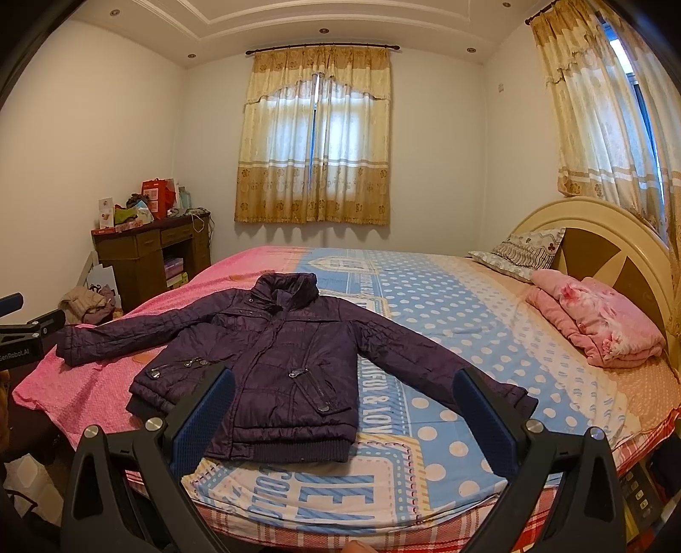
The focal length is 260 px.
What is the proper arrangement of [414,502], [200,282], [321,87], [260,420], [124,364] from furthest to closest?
[321,87], [200,282], [124,364], [260,420], [414,502]

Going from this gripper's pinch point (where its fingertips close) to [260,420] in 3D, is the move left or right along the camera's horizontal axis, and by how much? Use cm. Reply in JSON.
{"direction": "left", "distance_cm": 12.3}

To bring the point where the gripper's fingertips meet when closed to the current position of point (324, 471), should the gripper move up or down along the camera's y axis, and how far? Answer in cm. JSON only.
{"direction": "down", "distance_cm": 21.1}

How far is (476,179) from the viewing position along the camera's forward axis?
86.15 inches

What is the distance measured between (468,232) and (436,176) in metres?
0.63

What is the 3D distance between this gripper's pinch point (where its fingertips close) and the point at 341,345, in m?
0.42

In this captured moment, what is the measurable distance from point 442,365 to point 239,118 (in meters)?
2.75

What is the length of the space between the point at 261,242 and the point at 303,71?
1817 mm

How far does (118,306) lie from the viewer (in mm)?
1424

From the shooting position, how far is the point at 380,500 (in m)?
0.26

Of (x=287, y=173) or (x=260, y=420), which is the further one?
(x=287, y=173)

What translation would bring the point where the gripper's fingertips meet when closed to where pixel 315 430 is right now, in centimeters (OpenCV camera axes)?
(-4.1, 15.9, 20.4)

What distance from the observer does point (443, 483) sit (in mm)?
271

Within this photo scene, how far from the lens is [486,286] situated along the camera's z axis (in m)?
1.07

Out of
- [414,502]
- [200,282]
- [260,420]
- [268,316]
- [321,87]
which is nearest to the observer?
[414,502]

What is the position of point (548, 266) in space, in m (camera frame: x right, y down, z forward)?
(1.176, -0.146, 1.163)

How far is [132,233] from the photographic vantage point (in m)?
1.34

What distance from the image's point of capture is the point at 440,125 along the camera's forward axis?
2055mm

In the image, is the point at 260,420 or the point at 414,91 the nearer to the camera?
the point at 260,420

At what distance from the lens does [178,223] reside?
1.88 m

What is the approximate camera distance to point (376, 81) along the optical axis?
6.280ft

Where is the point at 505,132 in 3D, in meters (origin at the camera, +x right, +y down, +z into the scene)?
(1.450, -1.430, 1.696)

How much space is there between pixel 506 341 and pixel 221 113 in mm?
2970

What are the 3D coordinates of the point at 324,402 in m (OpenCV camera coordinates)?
(-0.030, 0.174, 0.386)

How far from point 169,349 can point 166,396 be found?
0.529ft

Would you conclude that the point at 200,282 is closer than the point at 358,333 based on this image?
No

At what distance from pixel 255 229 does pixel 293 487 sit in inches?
97.17
